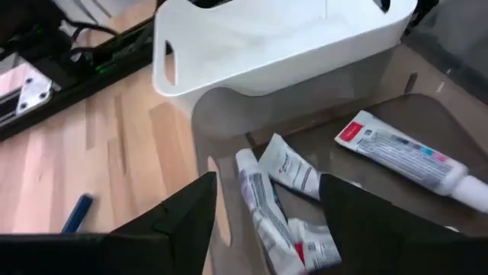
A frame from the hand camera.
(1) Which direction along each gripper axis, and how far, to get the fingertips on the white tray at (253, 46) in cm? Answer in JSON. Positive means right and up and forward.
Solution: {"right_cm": -0.2, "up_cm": 6.0, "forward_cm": 21.7}
